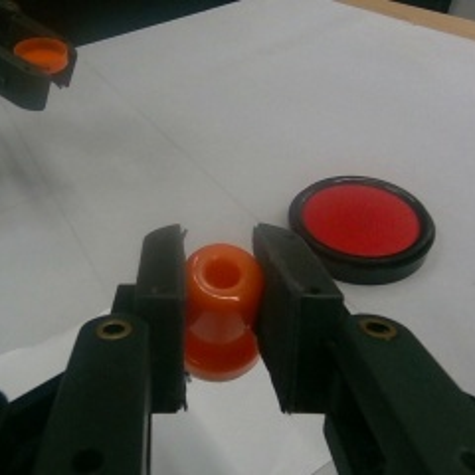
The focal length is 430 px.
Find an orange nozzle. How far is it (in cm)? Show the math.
Position in the image: (44, 52)
Edge pixels: (21, 41), (66, 63)
Apparent size = √((66 − 21)² + (63 − 41)²) = 50 px
Physical size ≈ 2.7 cm
Distance = focal length × physical size / apparent size = 430 × 2.7 / 50 = 23.2 cm
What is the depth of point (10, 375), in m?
0.184
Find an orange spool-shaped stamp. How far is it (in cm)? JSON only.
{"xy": [224, 276], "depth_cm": 8.5}
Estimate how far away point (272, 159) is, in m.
0.282
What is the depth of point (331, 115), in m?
0.313
